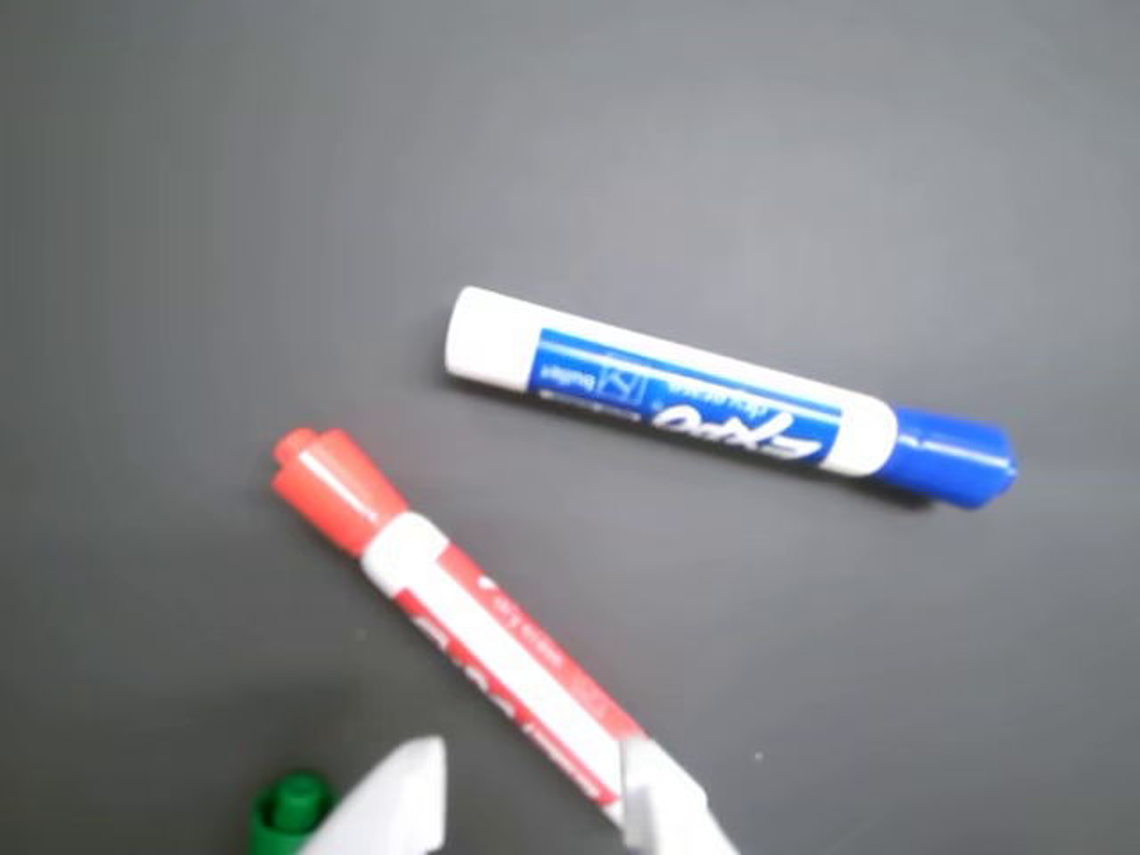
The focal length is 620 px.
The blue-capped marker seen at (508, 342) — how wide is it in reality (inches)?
0.7 inches
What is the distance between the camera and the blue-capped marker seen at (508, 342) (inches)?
4.9 inches
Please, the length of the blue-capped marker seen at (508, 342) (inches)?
4.7 inches
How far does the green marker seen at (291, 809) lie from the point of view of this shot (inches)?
5.4 inches
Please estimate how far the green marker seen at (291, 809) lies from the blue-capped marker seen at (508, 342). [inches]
4.5 inches
